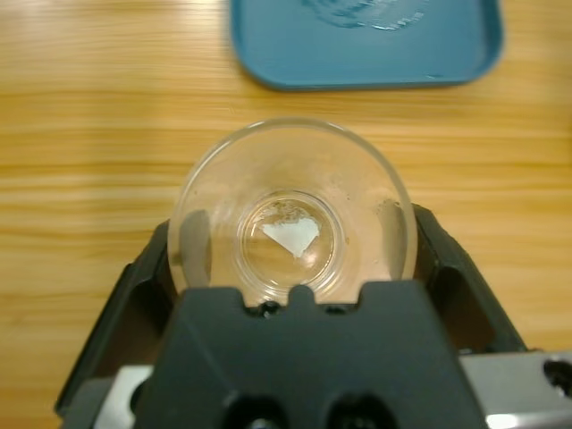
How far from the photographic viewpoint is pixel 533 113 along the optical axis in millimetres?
173

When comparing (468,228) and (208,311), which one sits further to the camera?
(468,228)

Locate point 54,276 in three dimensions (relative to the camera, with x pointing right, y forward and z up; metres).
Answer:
(-0.135, 0.149, -0.026)

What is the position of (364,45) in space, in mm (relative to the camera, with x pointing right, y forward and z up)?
(45, 165, 116)

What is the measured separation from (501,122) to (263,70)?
0.514 ft

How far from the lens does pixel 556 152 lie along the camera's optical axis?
17.3 cm

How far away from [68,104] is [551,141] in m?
0.31

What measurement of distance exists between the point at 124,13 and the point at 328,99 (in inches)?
5.33

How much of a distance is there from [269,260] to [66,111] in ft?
0.49

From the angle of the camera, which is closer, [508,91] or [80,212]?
[80,212]

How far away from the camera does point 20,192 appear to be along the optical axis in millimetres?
150

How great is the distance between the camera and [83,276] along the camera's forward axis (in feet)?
0.49

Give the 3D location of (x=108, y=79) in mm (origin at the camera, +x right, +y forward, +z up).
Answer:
(-109, 156, 91)

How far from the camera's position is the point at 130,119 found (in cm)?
15.6

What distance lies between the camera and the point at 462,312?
77 mm

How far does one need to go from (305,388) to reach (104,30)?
0.721 ft

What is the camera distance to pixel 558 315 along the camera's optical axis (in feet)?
0.55

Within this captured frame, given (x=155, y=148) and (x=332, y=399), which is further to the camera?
(x=155, y=148)

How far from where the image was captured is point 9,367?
145 mm

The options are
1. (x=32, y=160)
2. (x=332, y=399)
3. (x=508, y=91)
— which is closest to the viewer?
(x=332, y=399)

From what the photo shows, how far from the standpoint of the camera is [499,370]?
4.6 cm

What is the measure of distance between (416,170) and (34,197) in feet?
0.75

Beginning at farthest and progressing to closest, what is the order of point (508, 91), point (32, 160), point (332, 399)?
1. point (508, 91)
2. point (32, 160)
3. point (332, 399)
